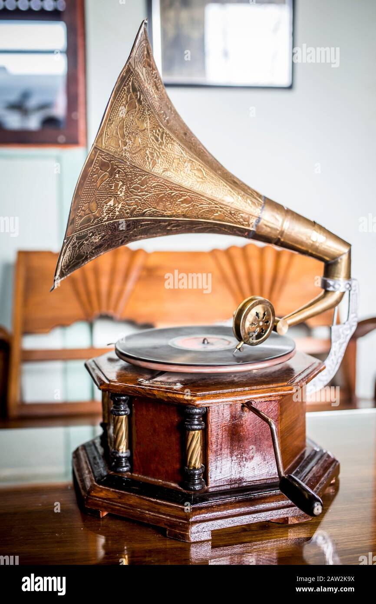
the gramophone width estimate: 37.9 cm
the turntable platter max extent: 26.2 cm
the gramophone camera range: 111.1 cm
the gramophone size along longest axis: 70.7 cm
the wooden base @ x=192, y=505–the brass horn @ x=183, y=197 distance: 43.7 cm
